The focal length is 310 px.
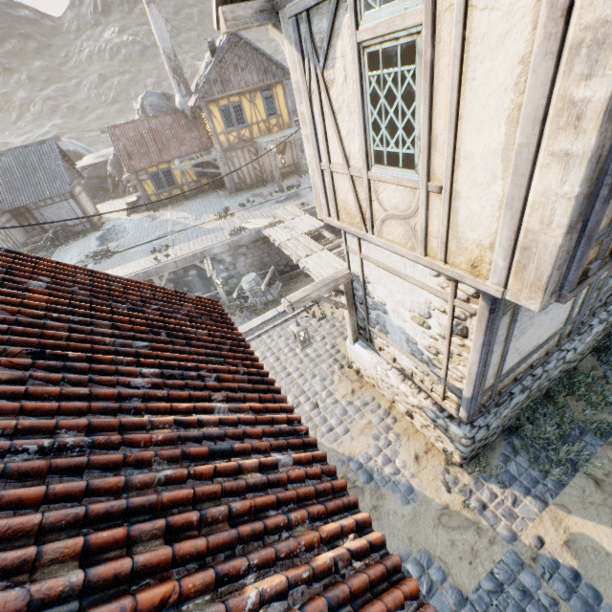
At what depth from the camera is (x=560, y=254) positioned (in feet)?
8.72

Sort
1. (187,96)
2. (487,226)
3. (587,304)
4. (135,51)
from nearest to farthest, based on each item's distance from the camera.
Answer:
(487,226) < (587,304) < (187,96) < (135,51)

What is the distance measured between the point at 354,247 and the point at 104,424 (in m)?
4.63

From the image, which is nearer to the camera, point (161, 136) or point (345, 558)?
point (345, 558)

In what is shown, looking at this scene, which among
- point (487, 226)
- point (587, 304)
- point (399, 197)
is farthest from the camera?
point (587, 304)

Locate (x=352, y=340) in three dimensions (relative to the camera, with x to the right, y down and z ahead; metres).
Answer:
(1.10, 0.83, 7.28)

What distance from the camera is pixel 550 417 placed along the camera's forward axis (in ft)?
19.7

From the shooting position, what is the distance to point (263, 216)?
712 inches

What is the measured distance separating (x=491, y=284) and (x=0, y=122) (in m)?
95.3

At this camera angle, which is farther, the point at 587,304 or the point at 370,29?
the point at 587,304

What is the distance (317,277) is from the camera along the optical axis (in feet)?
37.6

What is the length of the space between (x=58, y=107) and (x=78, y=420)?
9075 centimetres

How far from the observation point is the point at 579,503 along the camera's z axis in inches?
195

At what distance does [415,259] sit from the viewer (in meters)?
4.11

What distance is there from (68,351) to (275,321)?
23.6 feet

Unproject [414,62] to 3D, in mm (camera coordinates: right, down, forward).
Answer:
(1034, -2319, 2916)

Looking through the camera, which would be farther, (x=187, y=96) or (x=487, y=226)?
(x=187, y=96)

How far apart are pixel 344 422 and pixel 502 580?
3435 mm

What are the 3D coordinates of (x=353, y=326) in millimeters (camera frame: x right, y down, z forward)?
(1086, 472, 7023)

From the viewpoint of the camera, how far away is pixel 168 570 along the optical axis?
1.80m

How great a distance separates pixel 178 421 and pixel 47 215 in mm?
27060

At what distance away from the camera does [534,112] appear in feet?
7.48

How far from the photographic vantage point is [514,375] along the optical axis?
5469 mm
